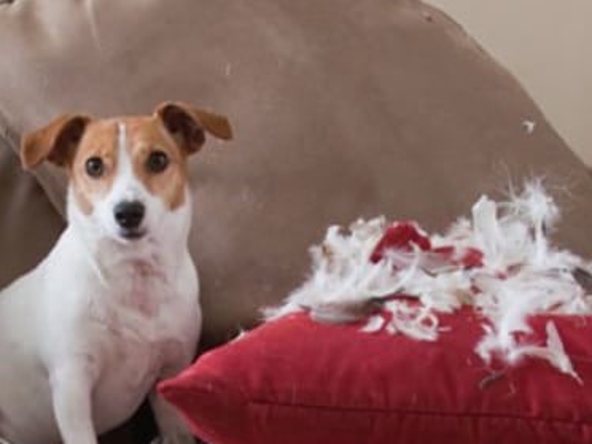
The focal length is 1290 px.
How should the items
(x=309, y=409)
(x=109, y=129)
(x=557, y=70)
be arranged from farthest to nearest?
1. (x=557, y=70)
2. (x=109, y=129)
3. (x=309, y=409)

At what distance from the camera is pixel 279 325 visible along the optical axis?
1.09 metres

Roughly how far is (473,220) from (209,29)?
414 mm

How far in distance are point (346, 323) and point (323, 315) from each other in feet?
0.07

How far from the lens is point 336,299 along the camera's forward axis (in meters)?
1.11

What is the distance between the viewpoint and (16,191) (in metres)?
1.64

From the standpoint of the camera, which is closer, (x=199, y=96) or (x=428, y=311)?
(x=428, y=311)

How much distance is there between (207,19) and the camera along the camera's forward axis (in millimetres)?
1618

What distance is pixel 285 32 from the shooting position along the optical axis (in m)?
1.62

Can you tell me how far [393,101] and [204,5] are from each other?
262 mm

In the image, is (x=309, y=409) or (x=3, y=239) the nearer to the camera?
(x=309, y=409)

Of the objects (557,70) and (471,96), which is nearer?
(471,96)

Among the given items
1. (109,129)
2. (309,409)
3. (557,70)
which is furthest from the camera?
(557,70)

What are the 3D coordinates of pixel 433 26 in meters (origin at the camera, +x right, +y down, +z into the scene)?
(0.17, -0.25, 1.70)

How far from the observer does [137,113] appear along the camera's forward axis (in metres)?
1.58

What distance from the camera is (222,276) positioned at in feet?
5.04

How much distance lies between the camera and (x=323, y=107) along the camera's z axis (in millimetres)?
1588

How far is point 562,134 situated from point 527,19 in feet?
0.62

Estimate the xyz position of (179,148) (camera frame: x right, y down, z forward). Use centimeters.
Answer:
(-13, -8, 148)

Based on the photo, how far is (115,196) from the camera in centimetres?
141

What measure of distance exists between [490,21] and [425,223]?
65 cm

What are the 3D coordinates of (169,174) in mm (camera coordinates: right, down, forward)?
(-142, -54, 1455)

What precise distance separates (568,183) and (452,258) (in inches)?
16.6
